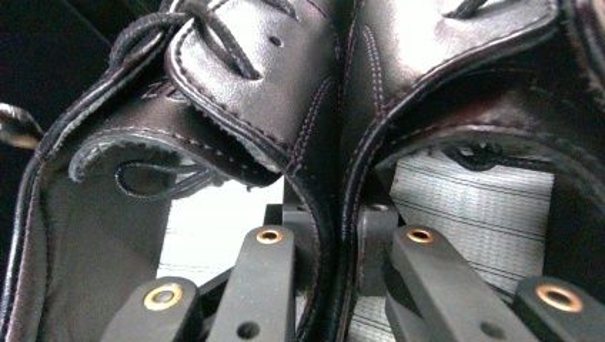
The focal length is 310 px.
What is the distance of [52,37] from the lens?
0.957 m

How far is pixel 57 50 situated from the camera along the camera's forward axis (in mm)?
975

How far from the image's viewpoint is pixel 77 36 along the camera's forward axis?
1.020 m

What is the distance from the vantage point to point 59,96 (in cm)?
99.1

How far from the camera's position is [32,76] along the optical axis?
36.47 inches

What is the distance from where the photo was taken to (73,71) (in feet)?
3.360

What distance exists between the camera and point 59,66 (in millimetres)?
983

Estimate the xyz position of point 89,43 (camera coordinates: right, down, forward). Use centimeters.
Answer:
(-72.7, -43.6, 105.3)

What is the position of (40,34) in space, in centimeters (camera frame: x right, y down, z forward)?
(-78.9, -41.1, 93.1)

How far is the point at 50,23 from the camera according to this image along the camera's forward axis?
94.8 cm

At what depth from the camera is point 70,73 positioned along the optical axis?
1.016 meters
